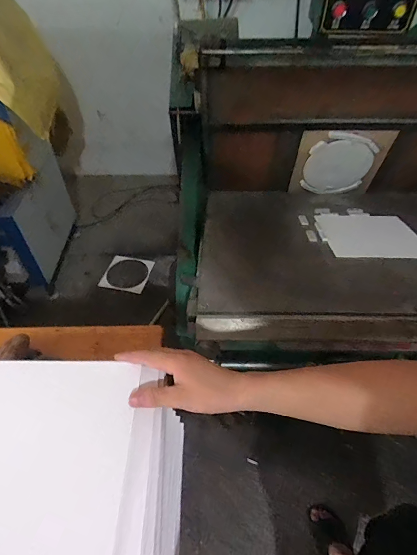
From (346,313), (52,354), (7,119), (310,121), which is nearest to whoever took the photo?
(346,313)

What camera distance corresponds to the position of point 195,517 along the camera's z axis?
4.006 ft

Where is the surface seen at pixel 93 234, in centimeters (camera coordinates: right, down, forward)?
(-70.7, -26.4, 211.3)

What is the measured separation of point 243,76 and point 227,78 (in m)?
0.047

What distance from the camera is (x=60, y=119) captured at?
1792 mm

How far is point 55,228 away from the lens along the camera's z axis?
1.894 m

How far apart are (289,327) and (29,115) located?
1.366 metres

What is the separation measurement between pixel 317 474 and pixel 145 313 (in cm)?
117.4

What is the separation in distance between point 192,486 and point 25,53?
6.173 feet

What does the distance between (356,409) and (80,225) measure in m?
1.973

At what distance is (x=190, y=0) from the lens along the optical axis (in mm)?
1994

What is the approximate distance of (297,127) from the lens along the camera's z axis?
1142 mm

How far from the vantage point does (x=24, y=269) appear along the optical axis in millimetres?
1738

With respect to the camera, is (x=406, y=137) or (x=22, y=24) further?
(x=22, y=24)

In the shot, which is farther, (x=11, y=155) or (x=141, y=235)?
(x=141, y=235)

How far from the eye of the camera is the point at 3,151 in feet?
5.044

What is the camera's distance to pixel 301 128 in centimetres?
114.6

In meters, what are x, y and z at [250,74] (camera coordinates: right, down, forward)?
(0.120, -0.577, 0.979)

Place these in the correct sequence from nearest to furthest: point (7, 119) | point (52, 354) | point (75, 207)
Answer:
point (52, 354) → point (7, 119) → point (75, 207)

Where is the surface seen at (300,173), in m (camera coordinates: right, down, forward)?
(0.354, -0.399, 1.322)

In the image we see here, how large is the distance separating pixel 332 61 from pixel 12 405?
3.581 feet

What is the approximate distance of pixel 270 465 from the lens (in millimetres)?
1362

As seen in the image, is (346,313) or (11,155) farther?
(11,155)
